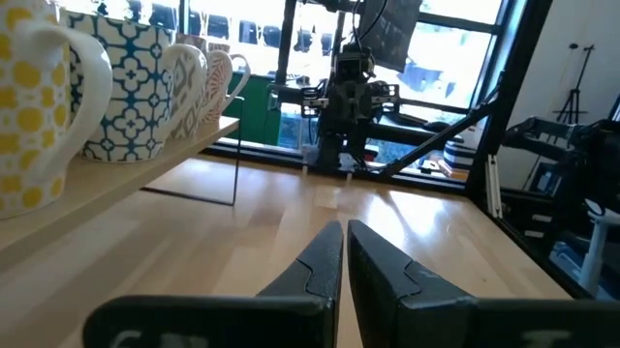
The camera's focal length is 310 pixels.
Q: If we only count the gripper's forward direction, how far is the yellow patterned mug from the fingertips in centimetres?
A: Roughly 5.6 cm ahead of the tips.
Q: Move the jaws to point at the yellow patterned mug: how far each way in centimetres?
A: Translate 14.6 cm to the left and 1.9 cm up.
